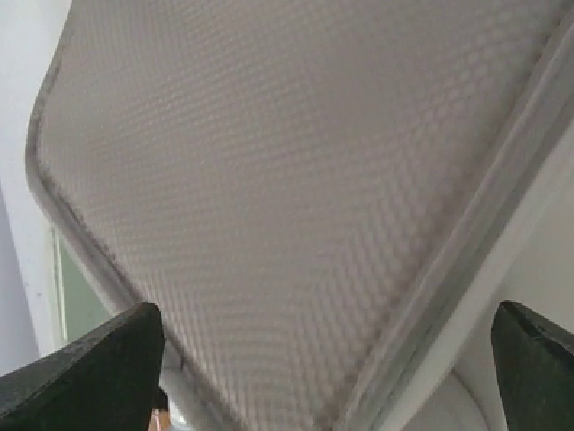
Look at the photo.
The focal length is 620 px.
the surface at [63, 135] further from lens than the surface at [358, 231]
Reply YES or NO.

YES.

the surface at [209, 55] further from lens than the surface at [381, 414]
Reply YES or NO.

YES.

the surface at [547, 140] further from lens than the surface at [200, 196]
Reply YES or NO.

NO.

please estimate depth for the surface at [67, 409]

The camera is 0.095 meters from the surface at [67, 409].

How far is the surface at [547, 140] located from the surface at [358, 231]?

Roughly 0.048 meters.

How much is the distance from the surface at [67, 409] to the surface at [63, 135]?

My estimate is 0.193 meters.

